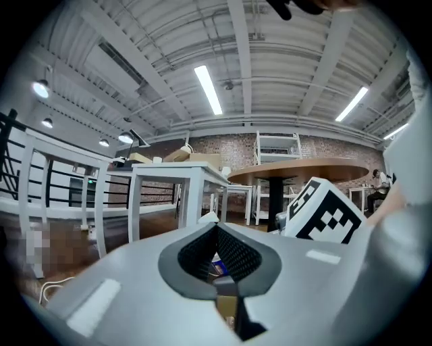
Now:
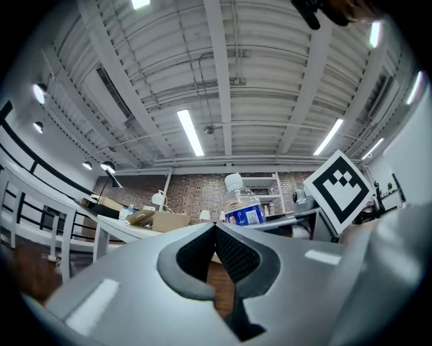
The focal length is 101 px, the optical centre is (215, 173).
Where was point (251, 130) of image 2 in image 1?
[272, 87]
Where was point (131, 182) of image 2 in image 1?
[150, 150]
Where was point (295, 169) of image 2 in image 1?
[315, 133]
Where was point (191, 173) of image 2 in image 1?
[209, 134]
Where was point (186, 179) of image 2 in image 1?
[204, 141]
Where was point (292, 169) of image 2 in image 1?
[313, 134]
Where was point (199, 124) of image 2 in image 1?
[216, 81]
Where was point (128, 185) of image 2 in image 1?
[148, 153]
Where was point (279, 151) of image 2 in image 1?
[300, 112]
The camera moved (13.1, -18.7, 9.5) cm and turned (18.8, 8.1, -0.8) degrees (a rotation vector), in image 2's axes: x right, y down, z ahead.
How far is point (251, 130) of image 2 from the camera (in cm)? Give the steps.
Same point in image 1: (272, 87)
Lens distortion: too large to triangulate
Estimated depth ≈ 244.0 cm
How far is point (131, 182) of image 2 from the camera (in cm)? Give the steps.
Same point in image 1: (150, 150)
Lens distortion: too large to triangulate
Estimated depth ≈ 353.7 cm
